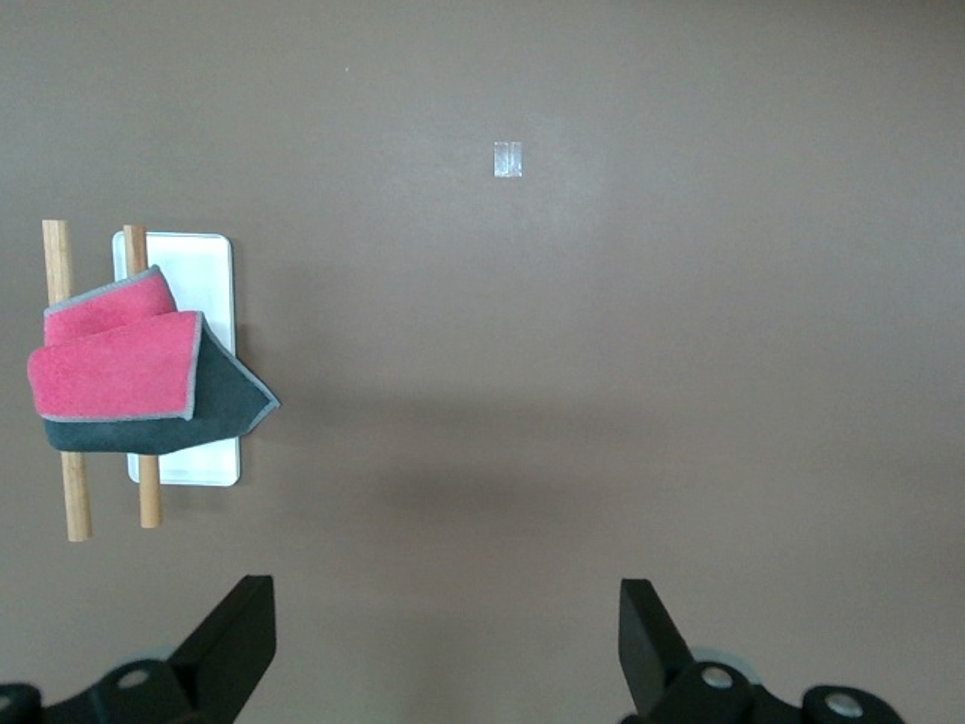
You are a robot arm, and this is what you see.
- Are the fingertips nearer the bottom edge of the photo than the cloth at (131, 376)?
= yes
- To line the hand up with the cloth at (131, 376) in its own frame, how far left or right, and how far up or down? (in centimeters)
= 25.8 to the left / 3.2 up
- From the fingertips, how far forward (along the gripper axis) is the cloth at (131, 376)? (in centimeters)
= 27.7
